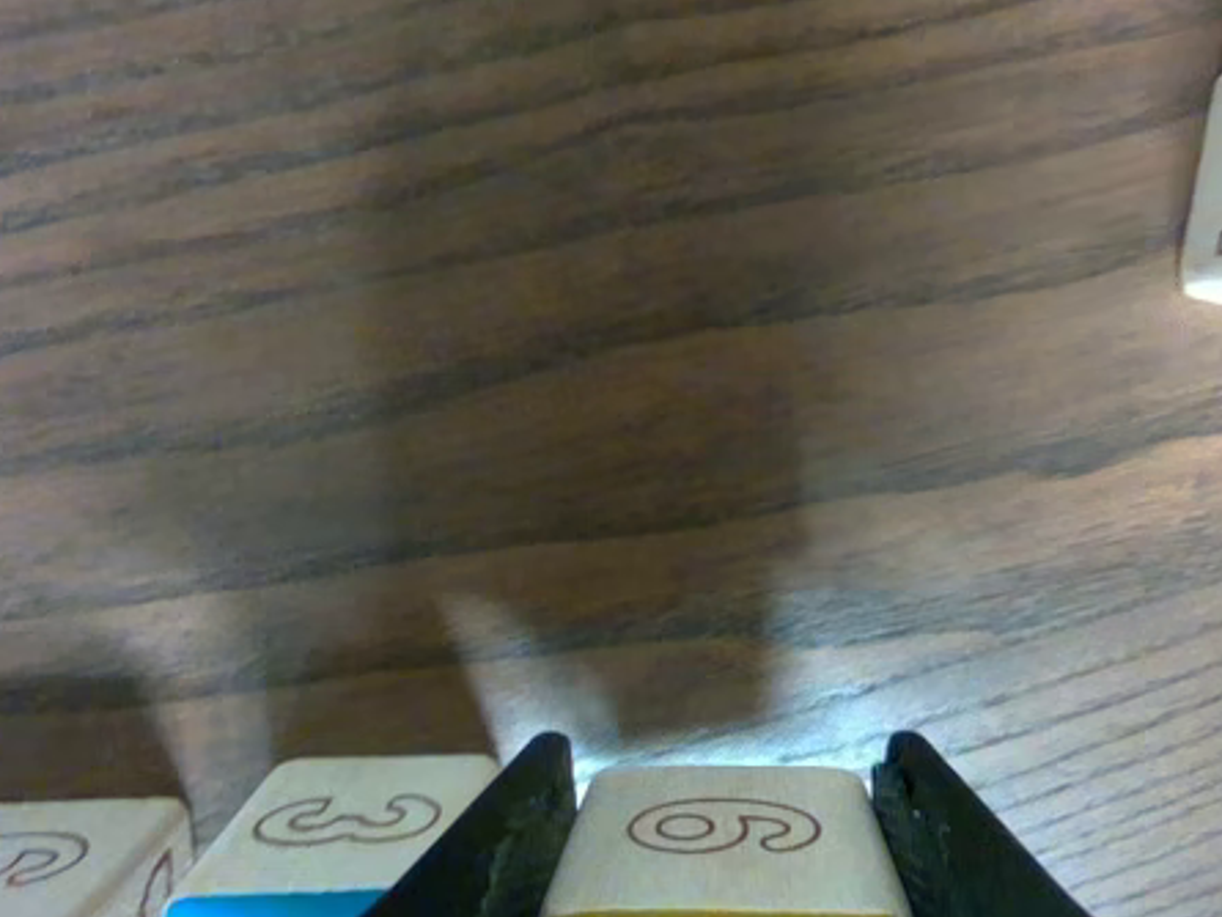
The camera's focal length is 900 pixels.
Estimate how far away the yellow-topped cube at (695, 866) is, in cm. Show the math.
Actual size ≈ 2.7 cm
Endpoints: (561, 866), (891, 866)
Size in the image = 891 - 561 = 330 px
Distance from the camera = focal length * actual size / size in the image = 900 * 2.7 / 330 = 7.4 cm
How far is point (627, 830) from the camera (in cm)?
7.8
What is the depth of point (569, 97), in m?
0.110
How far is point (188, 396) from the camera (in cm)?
11.0
